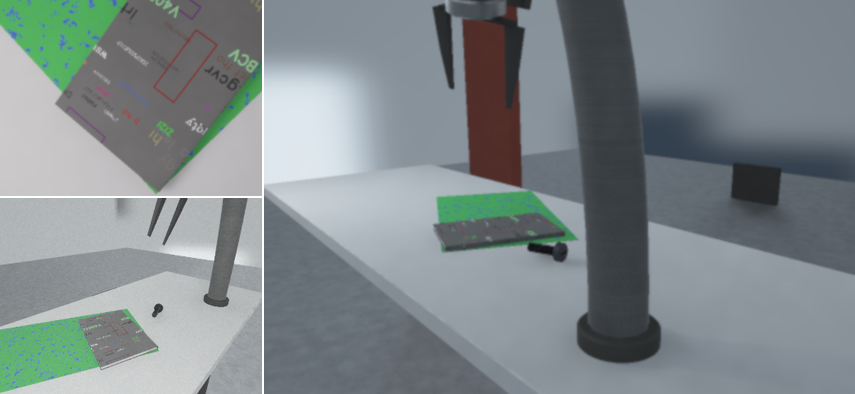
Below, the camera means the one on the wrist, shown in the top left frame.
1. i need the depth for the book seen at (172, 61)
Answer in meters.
about 0.379m
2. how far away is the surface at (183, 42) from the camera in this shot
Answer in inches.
about 14.8in
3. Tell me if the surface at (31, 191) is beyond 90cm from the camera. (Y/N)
N
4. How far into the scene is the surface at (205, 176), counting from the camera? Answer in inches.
about 14.8in
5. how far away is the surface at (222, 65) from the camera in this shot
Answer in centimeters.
about 36.4cm
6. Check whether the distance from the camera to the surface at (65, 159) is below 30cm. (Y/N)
N
